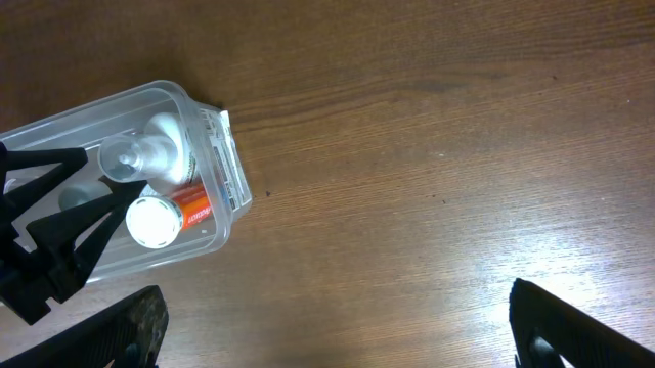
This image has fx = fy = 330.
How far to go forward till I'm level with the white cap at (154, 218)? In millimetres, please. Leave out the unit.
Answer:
107
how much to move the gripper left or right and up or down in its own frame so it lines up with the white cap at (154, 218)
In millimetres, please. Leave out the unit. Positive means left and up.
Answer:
[+108, -35]
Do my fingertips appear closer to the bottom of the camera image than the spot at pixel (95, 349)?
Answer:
no
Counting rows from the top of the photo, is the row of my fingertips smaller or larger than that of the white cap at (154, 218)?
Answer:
larger
